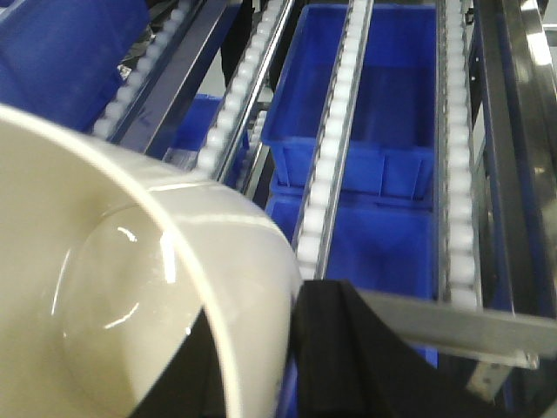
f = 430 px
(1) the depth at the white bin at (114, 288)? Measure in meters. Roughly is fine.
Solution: 0.17 meters
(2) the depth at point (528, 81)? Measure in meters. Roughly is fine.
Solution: 0.52 meters
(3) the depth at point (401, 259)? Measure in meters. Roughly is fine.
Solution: 0.91 meters
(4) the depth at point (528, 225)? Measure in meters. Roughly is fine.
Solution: 0.42 meters
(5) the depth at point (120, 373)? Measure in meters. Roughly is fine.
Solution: 0.16 meters
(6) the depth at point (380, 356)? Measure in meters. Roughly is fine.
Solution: 0.08 meters
